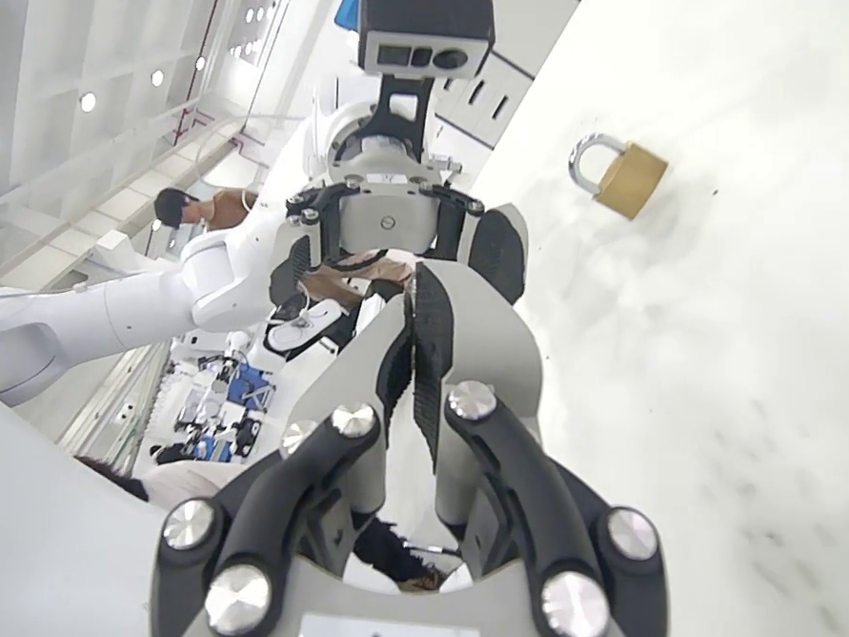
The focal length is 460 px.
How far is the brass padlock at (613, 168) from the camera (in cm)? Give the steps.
Real size ≈ 4.2 cm
Opposite edges: (595, 199), (630, 142)
Size in the image = √((630 − 595)² + (199 − 142)²) = 67 px
Distance from the camera = focal length × real size ÷ size in the image = 460 × 4.2 ÷ 67 = 28.8 cm
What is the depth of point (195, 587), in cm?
6.2
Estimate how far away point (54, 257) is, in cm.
466.2
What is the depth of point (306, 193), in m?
0.265
